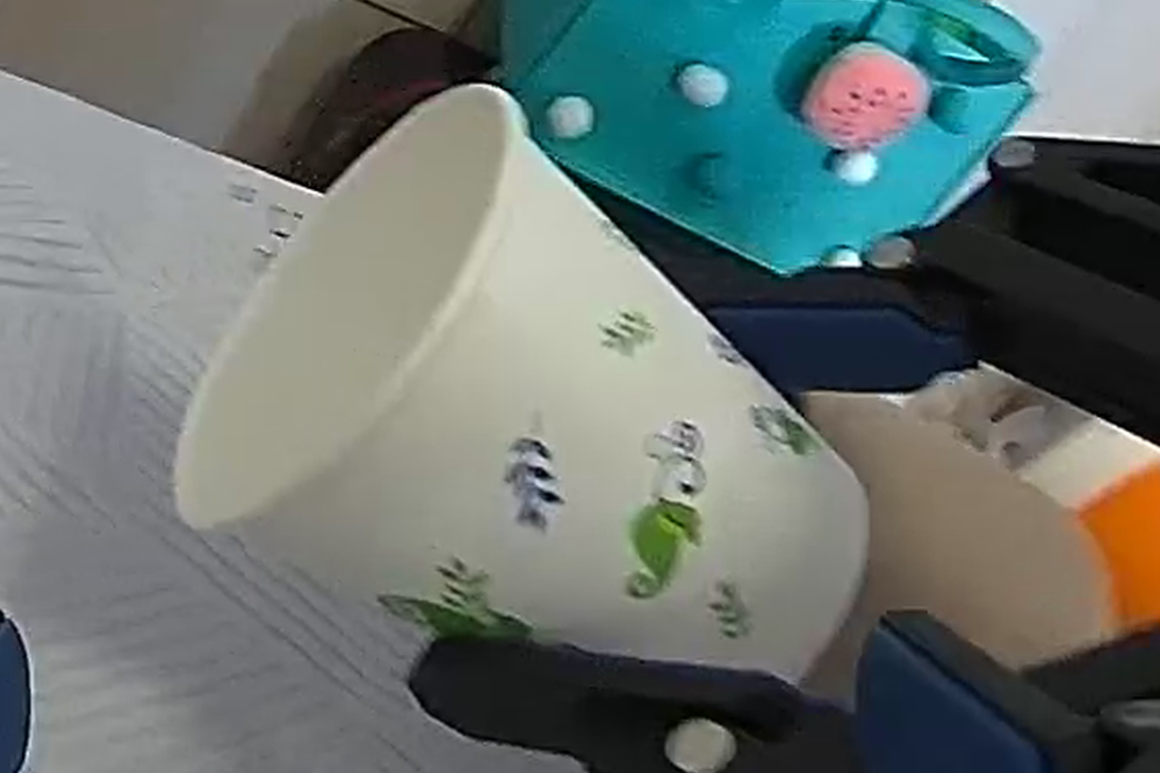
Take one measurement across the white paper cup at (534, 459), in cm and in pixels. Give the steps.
Physical size ≈ 5.6 cm
Edge pixels: (377, 603), (695, 313)
Size in the image = √((695 − 377)² + (603 − 313)²) = 430 px
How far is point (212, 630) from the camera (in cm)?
26.1
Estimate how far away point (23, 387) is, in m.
0.281
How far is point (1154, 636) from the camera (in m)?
0.152
